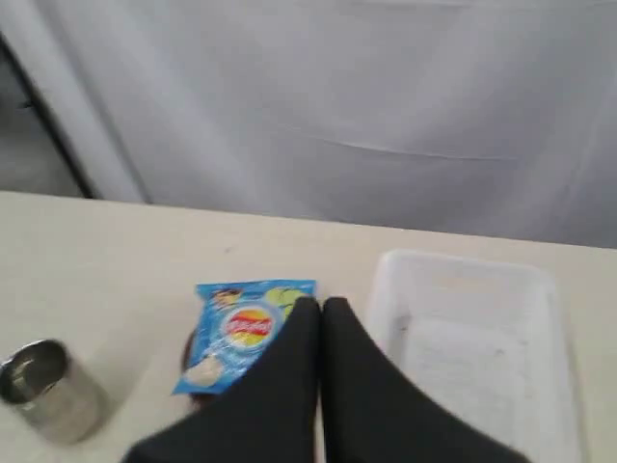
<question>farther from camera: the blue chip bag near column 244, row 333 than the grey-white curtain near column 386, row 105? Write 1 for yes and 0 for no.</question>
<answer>0</answer>
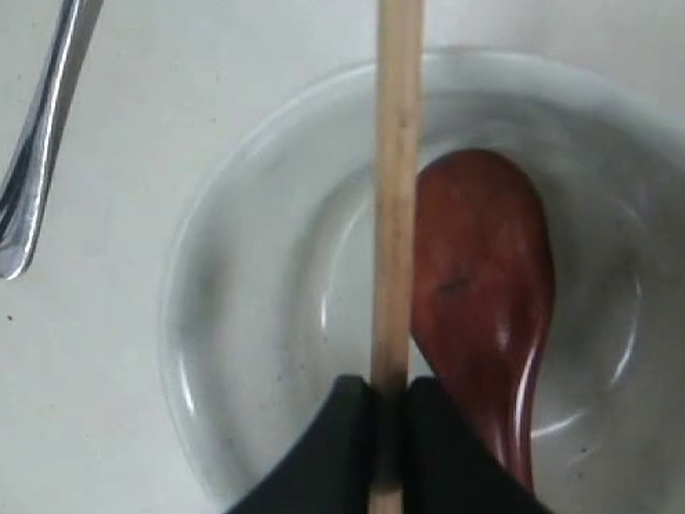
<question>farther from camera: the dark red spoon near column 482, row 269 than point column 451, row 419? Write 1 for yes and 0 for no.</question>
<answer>1</answer>
